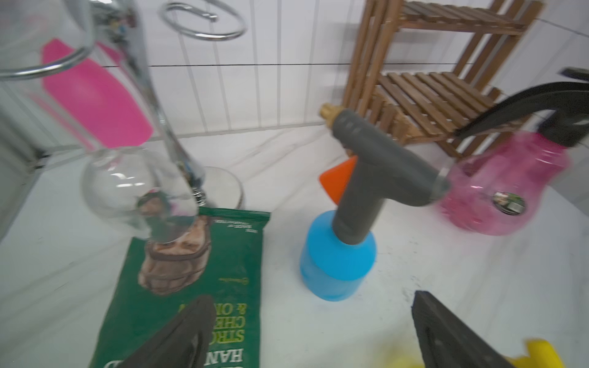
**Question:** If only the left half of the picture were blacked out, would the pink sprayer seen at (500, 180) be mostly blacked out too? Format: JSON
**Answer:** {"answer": "no"}

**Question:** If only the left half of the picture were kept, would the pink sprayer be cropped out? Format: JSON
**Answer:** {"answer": "yes"}

